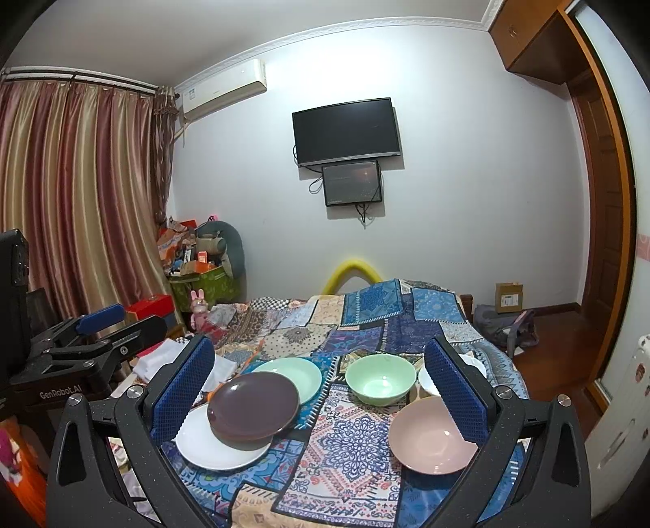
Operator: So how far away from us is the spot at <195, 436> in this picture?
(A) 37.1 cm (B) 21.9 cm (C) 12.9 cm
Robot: A
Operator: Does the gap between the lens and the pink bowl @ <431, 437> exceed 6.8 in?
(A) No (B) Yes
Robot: B
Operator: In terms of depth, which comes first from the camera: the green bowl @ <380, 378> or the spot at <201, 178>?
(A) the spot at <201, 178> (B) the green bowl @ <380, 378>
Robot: B
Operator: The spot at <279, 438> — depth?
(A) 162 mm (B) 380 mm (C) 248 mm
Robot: B
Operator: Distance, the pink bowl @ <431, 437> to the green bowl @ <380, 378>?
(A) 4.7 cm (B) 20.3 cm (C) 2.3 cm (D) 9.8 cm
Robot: B
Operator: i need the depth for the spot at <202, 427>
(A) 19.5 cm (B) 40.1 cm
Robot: B
